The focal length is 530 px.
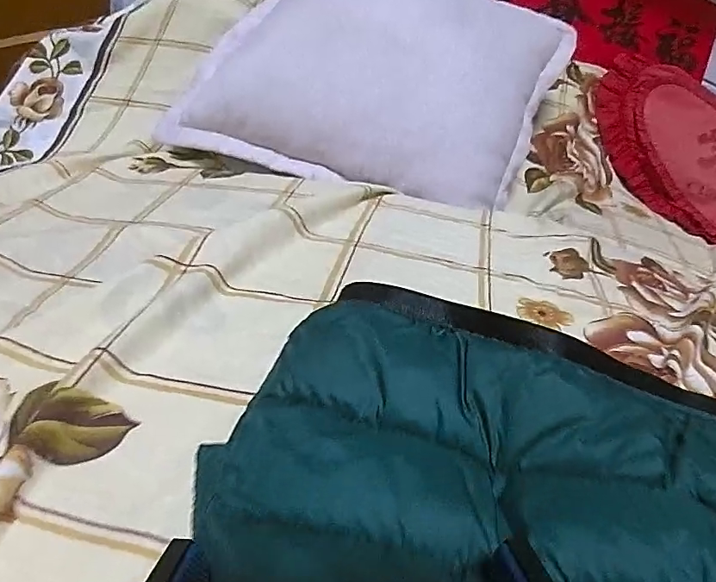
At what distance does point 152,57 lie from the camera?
0.64 metres

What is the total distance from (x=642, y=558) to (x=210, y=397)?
0.22 meters

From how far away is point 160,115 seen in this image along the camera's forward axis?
0.63 m

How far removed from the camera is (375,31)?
1.854 ft

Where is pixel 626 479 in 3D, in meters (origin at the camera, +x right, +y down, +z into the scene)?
(0.079, 0.051, 0.133)

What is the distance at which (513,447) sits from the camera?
142mm

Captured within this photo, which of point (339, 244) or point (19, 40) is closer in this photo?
point (339, 244)

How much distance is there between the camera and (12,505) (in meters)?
0.19

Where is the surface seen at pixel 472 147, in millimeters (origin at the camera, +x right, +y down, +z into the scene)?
(125, -162, 567)

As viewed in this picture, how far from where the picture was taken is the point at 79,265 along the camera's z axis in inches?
14.14

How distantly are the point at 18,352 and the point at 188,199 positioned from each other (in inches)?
9.36

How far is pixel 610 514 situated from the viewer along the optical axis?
4.81 inches

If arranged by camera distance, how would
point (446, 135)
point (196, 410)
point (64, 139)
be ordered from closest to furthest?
1. point (196, 410)
2. point (446, 135)
3. point (64, 139)

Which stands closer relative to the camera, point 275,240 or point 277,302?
point 277,302

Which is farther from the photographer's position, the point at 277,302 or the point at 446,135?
the point at 446,135

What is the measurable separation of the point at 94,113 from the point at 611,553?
2.446 ft

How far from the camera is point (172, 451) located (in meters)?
0.23

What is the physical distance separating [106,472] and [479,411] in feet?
0.57

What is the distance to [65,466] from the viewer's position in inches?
8.39

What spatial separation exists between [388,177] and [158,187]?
0.23 metres

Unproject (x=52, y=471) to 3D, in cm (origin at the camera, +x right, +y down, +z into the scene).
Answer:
(-14.5, 7.8, 20.9)

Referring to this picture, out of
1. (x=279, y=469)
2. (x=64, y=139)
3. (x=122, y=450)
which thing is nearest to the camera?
(x=279, y=469)

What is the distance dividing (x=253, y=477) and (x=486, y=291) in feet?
0.98
